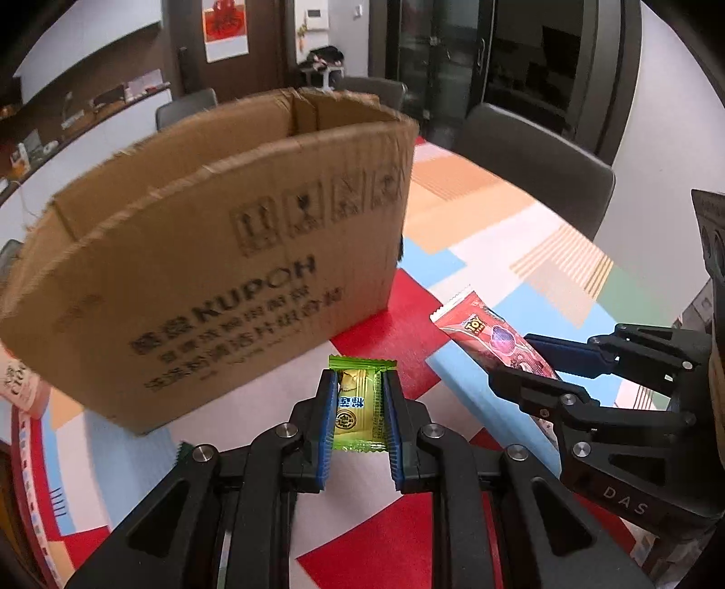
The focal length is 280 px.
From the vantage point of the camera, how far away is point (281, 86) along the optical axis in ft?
5.68

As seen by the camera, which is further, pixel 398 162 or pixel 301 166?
pixel 398 162

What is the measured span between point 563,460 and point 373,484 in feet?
0.37

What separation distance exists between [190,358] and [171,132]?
167mm

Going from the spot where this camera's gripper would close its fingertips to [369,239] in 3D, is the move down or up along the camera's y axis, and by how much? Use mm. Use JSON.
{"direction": "up", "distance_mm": 71}

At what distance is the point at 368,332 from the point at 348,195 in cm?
12.2

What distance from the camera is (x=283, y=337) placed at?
0.16 meters

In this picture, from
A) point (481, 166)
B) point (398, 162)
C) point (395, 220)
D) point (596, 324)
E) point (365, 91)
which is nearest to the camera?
point (398, 162)

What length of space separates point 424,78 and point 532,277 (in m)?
1.67

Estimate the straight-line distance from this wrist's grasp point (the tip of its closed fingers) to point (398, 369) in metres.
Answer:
0.07

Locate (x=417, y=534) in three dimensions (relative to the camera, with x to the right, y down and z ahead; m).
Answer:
(0.035, 0.136, 0.124)

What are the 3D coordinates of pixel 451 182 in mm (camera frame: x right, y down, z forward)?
(142, -193, 379)

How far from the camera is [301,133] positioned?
202 millimetres

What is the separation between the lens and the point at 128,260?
0.07m

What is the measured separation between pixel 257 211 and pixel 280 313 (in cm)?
6.5

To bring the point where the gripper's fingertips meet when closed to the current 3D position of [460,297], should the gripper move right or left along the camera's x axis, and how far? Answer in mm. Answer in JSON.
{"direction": "right", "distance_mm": 61}

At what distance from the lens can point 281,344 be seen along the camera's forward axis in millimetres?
168

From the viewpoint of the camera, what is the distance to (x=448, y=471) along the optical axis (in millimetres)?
63

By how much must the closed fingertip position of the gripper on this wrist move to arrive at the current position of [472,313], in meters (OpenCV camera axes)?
(0.065, -0.032, 0.020)

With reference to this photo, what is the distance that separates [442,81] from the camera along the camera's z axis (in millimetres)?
1144

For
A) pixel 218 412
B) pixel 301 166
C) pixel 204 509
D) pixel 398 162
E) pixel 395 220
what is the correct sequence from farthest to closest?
1. pixel 218 412
2. pixel 395 220
3. pixel 398 162
4. pixel 301 166
5. pixel 204 509

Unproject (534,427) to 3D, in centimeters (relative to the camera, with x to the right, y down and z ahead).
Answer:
(13.0, 8.8, 16.3)

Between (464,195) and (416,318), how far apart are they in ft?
0.78

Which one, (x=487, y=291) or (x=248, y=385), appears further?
(x=487, y=291)

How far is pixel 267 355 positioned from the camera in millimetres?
168

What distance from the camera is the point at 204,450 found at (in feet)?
0.22

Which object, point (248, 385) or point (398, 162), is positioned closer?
point (398, 162)
